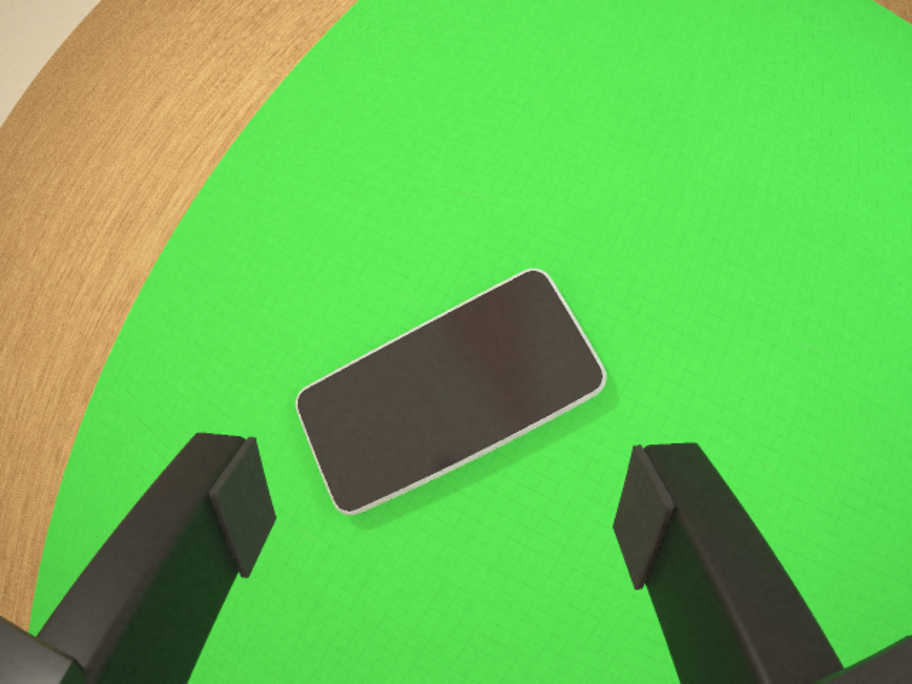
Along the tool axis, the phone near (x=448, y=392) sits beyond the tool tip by 11.4 centimetres.
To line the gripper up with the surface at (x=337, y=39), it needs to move 9.9 centimetres to the left.
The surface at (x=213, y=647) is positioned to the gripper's left.
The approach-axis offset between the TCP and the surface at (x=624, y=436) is 9.7 centimetres.
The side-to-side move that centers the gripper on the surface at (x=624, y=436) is 7.8 centimetres to the right.
